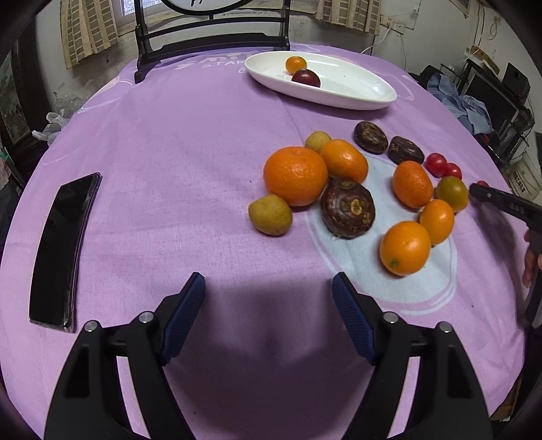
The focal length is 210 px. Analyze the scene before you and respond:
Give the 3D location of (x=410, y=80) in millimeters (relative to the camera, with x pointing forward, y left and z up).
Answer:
(390, -414, 415)

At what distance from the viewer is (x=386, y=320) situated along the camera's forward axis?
2.67 inches

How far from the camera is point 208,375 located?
93 millimetres

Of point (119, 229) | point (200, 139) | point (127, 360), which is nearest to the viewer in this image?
point (127, 360)

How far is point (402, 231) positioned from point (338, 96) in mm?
176

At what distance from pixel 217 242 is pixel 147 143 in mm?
148

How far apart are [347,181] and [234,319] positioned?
0.119 meters

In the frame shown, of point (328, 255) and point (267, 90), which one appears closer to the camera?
point (328, 255)

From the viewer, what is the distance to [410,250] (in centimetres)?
10.8

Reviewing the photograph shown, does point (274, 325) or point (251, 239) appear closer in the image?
point (274, 325)

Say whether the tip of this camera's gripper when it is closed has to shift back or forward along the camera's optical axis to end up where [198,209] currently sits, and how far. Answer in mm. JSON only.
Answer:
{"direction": "forward", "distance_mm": 19}

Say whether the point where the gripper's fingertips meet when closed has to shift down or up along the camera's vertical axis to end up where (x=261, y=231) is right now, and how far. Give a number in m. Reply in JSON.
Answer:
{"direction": "up", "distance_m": 0.029}

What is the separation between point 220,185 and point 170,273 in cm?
7.8

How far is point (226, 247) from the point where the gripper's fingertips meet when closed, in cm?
3.3

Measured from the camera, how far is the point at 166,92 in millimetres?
255

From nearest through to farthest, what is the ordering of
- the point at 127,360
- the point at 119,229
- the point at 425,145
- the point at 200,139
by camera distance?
the point at 127,360 < the point at 119,229 < the point at 200,139 < the point at 425,145

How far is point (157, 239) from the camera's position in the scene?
13.5cm

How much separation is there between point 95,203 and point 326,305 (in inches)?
8.46

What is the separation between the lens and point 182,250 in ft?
0.435

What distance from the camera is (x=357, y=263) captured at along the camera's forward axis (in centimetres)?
13.3

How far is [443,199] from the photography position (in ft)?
0.517

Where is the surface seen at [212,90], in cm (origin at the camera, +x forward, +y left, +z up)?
(25.2, 8.1, 19.3)

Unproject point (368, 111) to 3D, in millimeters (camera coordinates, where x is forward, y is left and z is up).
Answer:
(253, -151, 167)

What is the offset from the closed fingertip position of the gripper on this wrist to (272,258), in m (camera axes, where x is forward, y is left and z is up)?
(0.003, -0.003, 0.012)

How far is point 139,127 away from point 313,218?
9.19 inches

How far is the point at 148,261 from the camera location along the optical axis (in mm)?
126

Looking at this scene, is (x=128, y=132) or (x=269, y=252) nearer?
(x=269, y=252)
